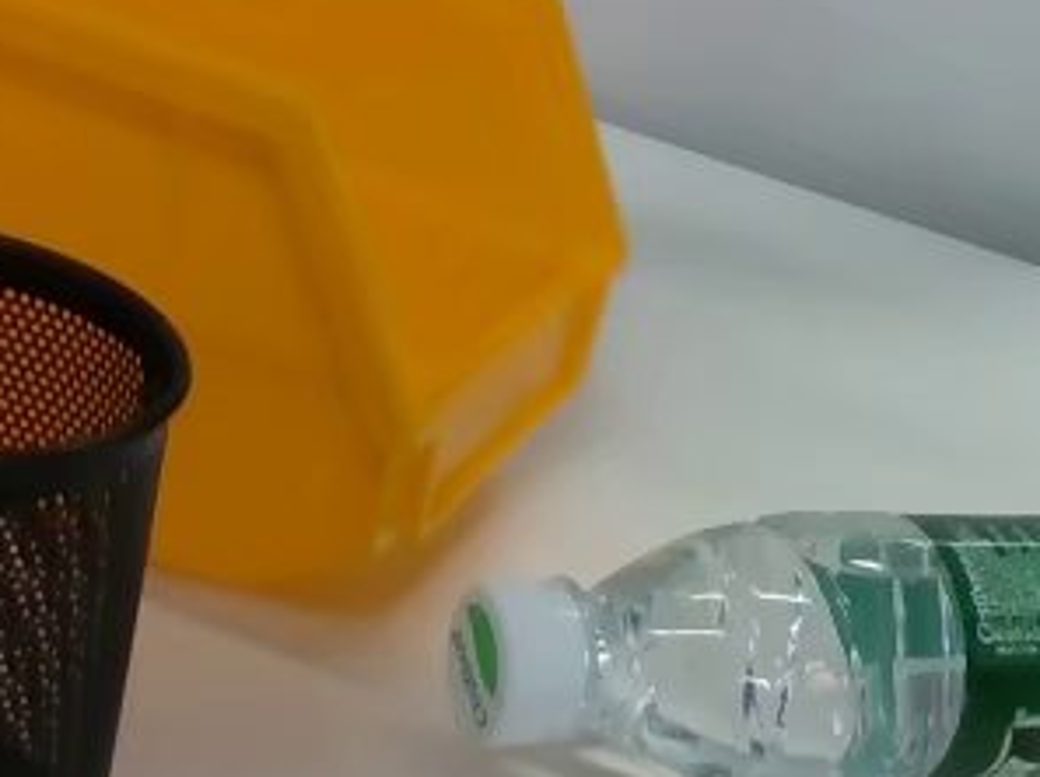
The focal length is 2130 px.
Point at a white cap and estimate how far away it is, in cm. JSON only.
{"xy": [523, 631], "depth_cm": 40.2}
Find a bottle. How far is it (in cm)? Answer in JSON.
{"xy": [803, 656], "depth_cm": 42.1}
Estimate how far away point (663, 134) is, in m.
0.863
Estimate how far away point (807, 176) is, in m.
0.860
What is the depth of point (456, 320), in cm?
54.7
